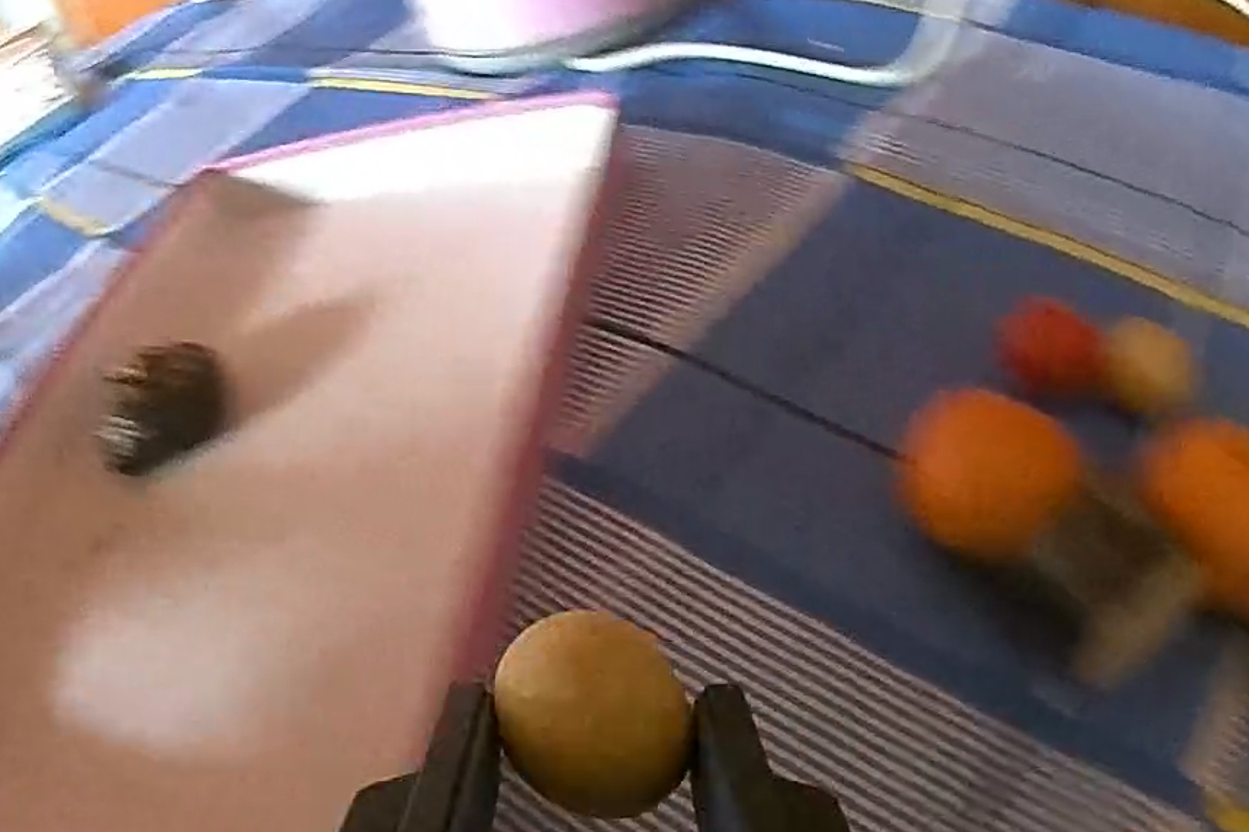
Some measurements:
Relative to the photo, should the red fruit at (1044,337) be pushed down or up so it arrives at the round yellow-brown fruit at (594,715)?
[a] up
[b] down
b
Pretend the robot grabs the round yellow-brown fruit at (594,715) and brings it to the red fruit at (1044,337). Does the gripper carry it left or right in the frame?
[a] left
[b] right
b
Destination is the round yellow-brown fruit at (594,715). Moving the pink tray at (468,272) there: closer to the camera or farther from the camera?
[a] farther
[b] closer
b
So the gripper opens to 2 in. Is the round yellow-brown fruit at (594,715) too wide for it?
[a] Yes
[b] No
b
Along the camera's depth axis, is the red fruit at (1044,337) farther or closer than the round yellow-brown fruit at (594,715)?
[a] farther
[b] closer
a
The red fruit at (1044,337) is fixed in place; which horizontal direction should the pink tray at (468,272) be shifted to reach it?
[a] right
[b] left
a
Relative to where the pink tray at (468,272) is in the frame, is the round yellow-brown fruit at (594,715) up or down?
[a] up
[b] down
b
